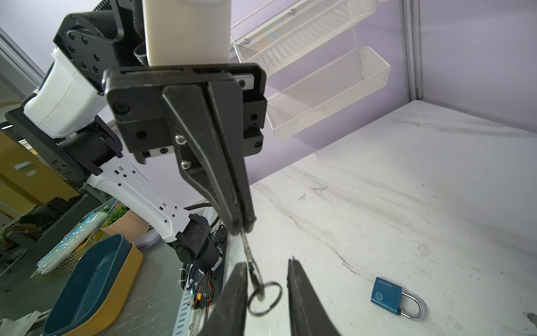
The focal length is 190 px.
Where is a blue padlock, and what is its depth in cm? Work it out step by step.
Pixel: (386, 294)
Opposite edges: (392, 312), (402, 289)
Span in the image = sqrt((402 - 392)^2 + (312 - 289)^2) = 25 px
Real span: about 3.5 cm
Depth = focal length * real span / span in the image = 190 * 3.5 / 25 = 26.6 cm
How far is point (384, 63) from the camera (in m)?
0.466
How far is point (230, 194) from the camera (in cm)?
8.8
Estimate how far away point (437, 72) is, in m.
0.555
